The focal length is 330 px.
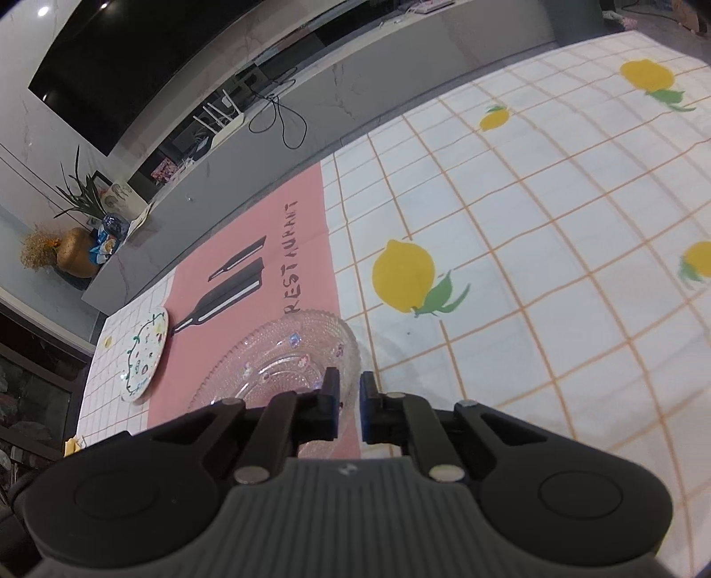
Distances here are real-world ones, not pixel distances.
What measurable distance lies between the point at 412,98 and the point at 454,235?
3.984 ft

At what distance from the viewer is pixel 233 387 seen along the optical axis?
191 mm

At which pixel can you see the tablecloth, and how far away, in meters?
[533,267], 0.182 meters

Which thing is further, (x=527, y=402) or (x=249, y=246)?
(x=249, y=246)

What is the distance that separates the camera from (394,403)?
0.097 metres

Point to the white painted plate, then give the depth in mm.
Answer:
(145,356), 401 mm

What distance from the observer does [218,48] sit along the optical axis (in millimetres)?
1061

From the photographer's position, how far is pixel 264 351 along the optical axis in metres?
0.195

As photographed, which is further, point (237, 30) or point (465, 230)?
point (237, 30)

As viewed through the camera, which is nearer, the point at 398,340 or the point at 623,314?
the point at 623,314

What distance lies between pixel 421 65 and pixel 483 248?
4.010 feet

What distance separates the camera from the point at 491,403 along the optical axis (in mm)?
159

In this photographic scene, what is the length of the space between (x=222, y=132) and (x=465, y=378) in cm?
147.6

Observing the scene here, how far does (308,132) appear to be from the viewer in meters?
1.228

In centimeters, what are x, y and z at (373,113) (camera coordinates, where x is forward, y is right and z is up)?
(120.1, 9.5, 75.6)

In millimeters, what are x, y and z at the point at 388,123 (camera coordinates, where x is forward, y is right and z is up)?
(356, 45, 209)

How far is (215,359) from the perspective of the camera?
1.007ft

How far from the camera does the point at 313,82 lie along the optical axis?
3.511 ft

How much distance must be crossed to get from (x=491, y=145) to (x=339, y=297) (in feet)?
0.612
